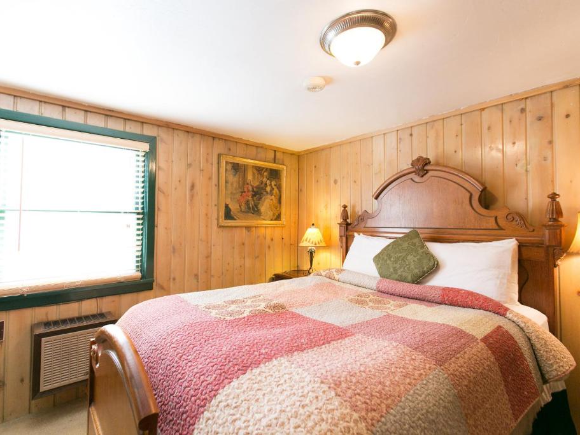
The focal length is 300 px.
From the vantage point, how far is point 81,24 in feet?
4.74

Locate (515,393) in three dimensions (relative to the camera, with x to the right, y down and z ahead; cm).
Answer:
(94, 74, 125)

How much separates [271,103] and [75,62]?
132 centimetres

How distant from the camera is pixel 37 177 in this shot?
2.22 metres

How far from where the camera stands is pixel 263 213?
3.60 metres

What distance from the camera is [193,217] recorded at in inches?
119

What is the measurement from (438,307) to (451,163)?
56.1 inches

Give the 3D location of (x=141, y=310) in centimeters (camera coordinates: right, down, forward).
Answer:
(-82, 51, 161)

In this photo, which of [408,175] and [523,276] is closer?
[523,276]

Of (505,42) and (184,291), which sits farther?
(184,291)

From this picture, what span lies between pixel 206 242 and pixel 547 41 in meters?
2.95

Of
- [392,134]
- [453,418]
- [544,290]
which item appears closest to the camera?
[453,418]

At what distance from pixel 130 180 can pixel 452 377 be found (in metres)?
2.74

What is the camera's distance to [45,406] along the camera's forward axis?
2.18m

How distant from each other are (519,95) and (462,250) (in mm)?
1215

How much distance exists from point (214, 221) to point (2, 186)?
5.50 ft

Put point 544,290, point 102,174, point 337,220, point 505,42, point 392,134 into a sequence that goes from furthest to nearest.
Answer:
point 337,220 > point 392,134 > point 102,174 > point 544,290 > point 505,42

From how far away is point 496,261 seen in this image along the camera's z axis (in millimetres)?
1944

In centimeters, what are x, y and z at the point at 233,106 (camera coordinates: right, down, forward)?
(-47, -93, 246)

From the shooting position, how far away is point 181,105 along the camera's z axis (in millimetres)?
2438

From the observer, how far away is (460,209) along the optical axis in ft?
7.80

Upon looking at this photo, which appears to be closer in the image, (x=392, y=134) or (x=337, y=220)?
(x=392, y=134)

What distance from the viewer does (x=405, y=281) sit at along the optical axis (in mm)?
2177
